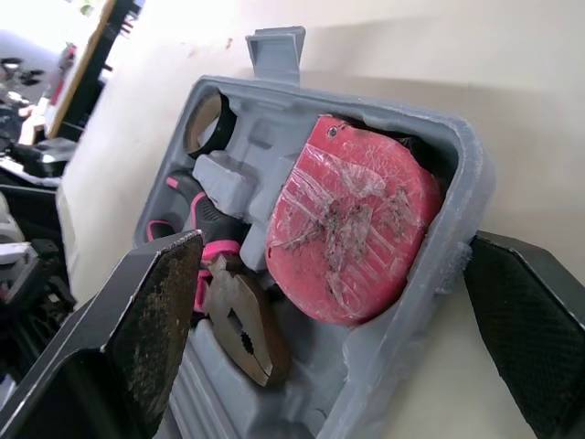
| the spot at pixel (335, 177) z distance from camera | 4.3 inches. |
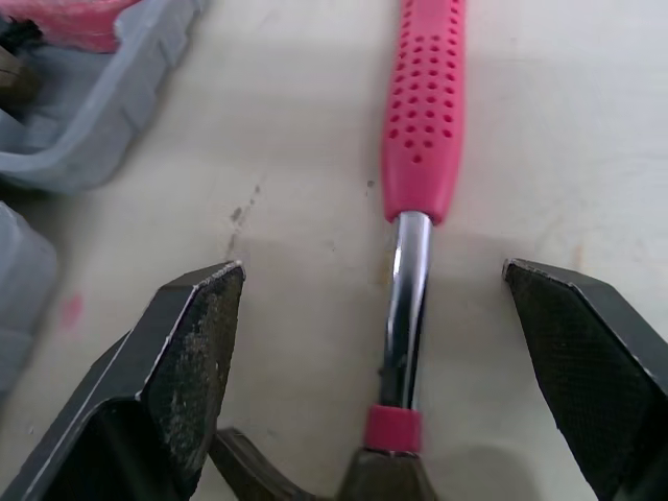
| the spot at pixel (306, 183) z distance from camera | 4.4 inches. |
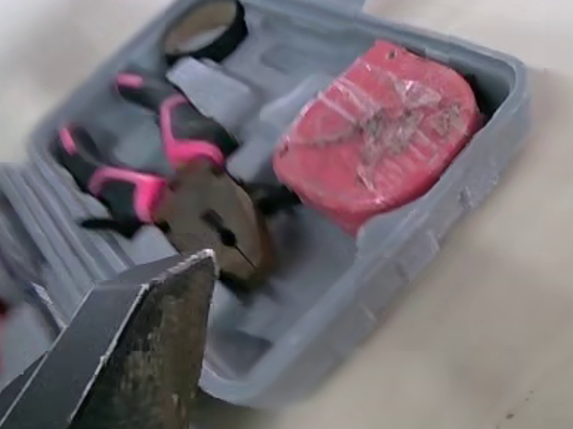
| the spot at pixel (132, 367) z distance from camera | 2.7 inches. |
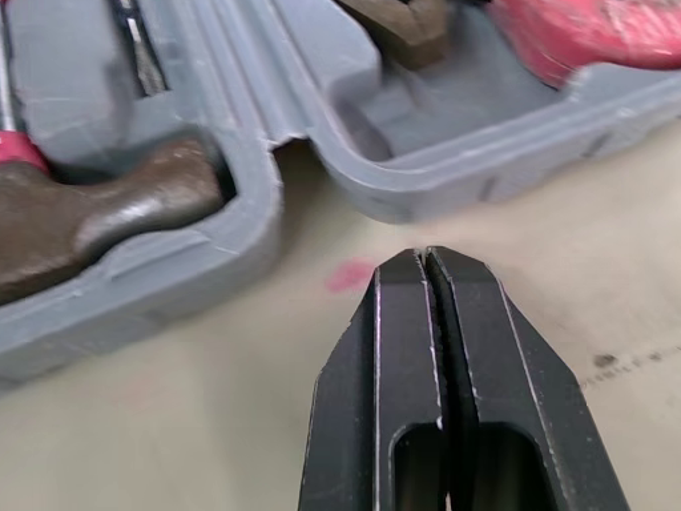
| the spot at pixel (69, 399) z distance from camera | 3.7 inches. |
